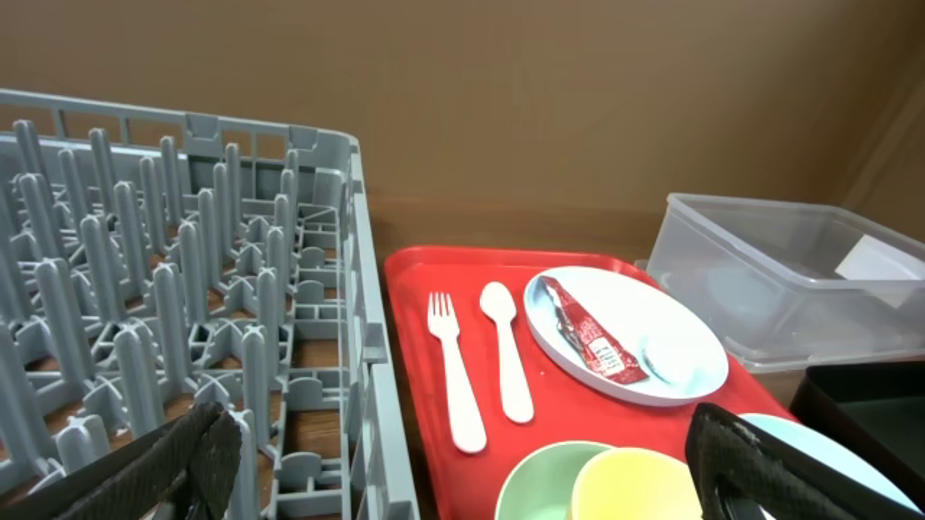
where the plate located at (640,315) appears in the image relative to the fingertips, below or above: Above.
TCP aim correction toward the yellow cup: Right 3 inches, down 4 inches.
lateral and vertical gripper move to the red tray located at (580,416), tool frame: Right 3 inches, down 7 inches.
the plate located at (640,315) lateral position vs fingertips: Right 7 inches.
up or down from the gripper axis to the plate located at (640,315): Down.
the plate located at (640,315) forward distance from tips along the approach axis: 13 inches.
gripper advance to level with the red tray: 7 inches.
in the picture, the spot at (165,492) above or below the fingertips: Below.
